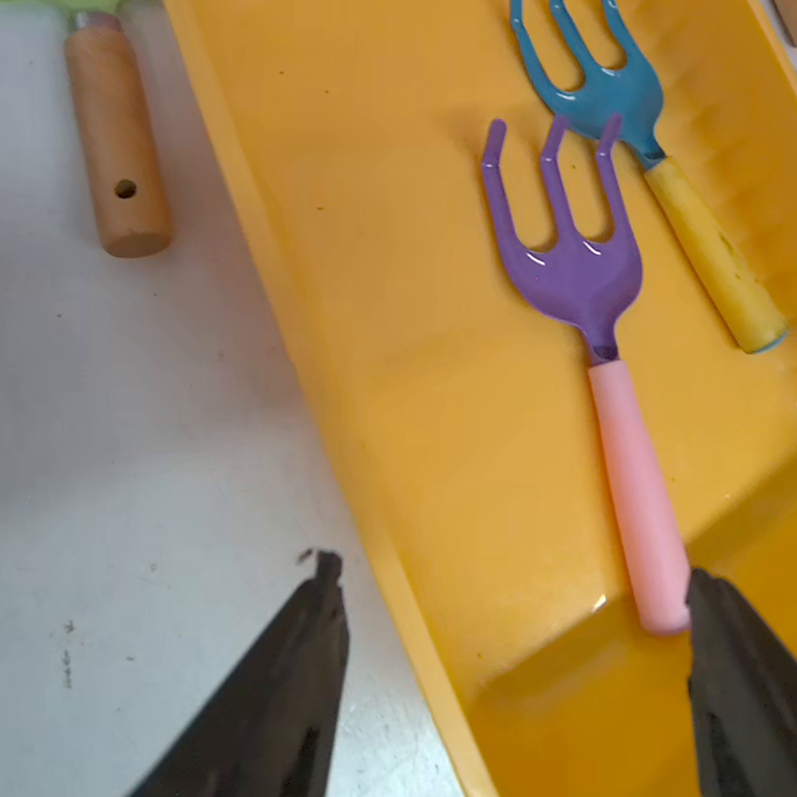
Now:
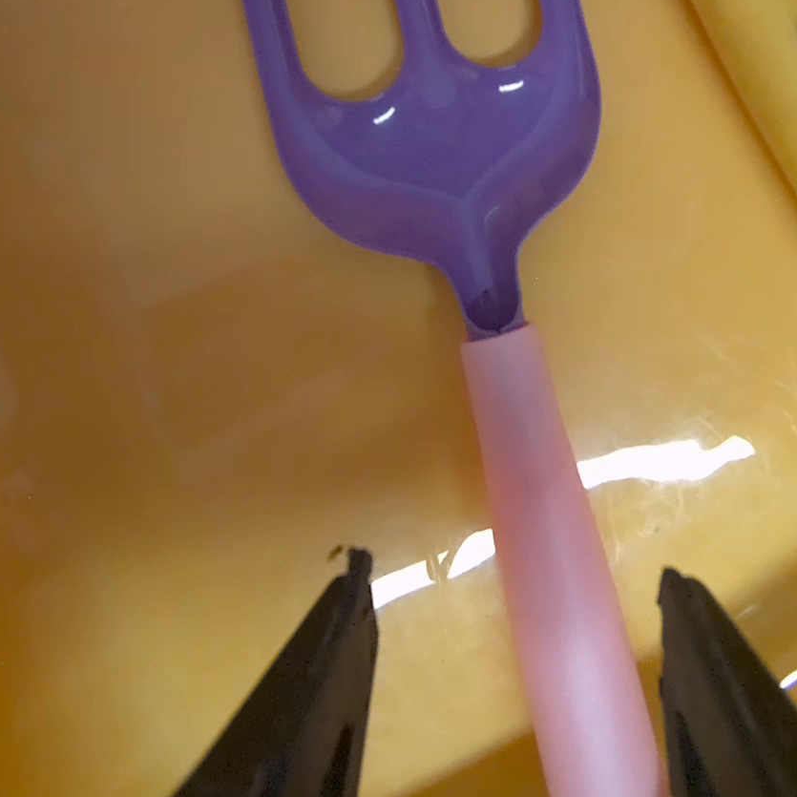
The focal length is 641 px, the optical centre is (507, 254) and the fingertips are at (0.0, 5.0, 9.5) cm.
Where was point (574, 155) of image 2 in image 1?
[634, 284]
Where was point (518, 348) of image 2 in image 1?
[618, 370]
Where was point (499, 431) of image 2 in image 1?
[610, 411]
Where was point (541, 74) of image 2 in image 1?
[616, 247]
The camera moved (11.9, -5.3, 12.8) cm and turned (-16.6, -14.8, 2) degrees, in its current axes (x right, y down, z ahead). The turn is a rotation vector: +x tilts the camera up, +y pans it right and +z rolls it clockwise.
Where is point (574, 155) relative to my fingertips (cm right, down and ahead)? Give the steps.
Match in image 1: (634, 284)
Lens distortion: small
With the camera's turn undone = (634, 284) rotated by (16.6, 14.8, -2) degrees = (826, 80)
Parallax in x = 826 - 574 = 252 px
Pixels from centre = 826 - 507 = 319 px
Depth = (focal length * move right - pixels from centre * move ahead) / parallax = (641 * 11.9 - 319 * 12.8) / 252 = (7627.9 - 4083.2) / 252 = 3544.7 / 252 = 14.1 cm
Right of the camera: about 1.5 cm
Down from the camera: about -2.0 cm
From the fingertips = (right, down, depth) - fingertips = (1.5, -2.0, 14.1) - (0.0, 5.0, 9.5) = (1.5, -7.0, 4.6) cm
Would closing now pinch that exact spot? no
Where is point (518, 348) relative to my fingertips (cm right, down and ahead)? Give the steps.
Match in image 1: (618, 370)
Lens distortion: small
With the camera's turn undone = (618, 370) rotated by (16.6, 14.8, -2) degrees = (801, 176)
Parallax in x = 801 - 518 = 283 px
Pixels from centre = 801 - 507 = 294 px
Depth = (focal length * move right - pixels from centre * move ahead) / parallax = (641 * 11.9 - 294 * 12.8) / 283 = (7627.9 - 3763.2) / 283 = 3864.7 / 283 = 13.7 cm
Right of the camera = (x - centre x) * depth / focal length = (518 - 507) * 13.7 / 641 = 0.2 cm
Down from the camera = (y - centre y) * depth / focal length = (348 - 254) * 13.7 / 641 = 2.0 cm
From the fingertips = (right, down, depth) - fingertips = (0.2, 2.0, 13.7) - (0.0, 5.0, 9.5) = (0.2, -3.0, 4.2) cm
Would closing now pinch that exact spot? no
